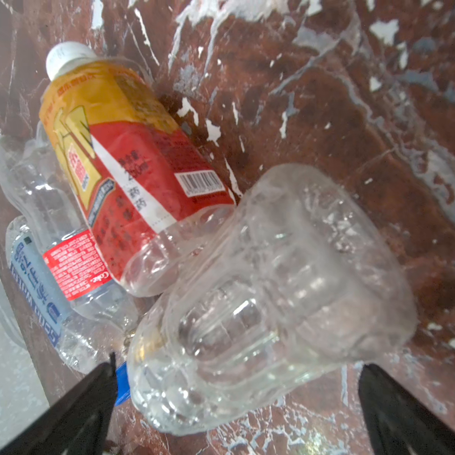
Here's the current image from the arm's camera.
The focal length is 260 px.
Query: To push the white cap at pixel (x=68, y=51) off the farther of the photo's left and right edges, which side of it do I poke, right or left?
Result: Left
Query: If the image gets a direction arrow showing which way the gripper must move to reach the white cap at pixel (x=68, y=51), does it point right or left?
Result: Left
